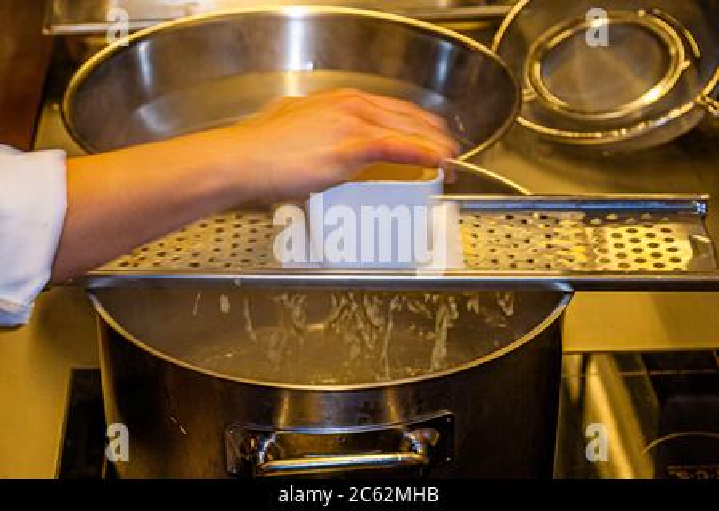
Can u tell how long the pot handle located at (339, 449) is
In m, please.
Roughly 0.16m.

what depth is the stainless steel pan at
In m, please.
Close to 1.71m.

how long the metal ring located at (611, 19) is? In m, please.
I'd guess 0.15m.

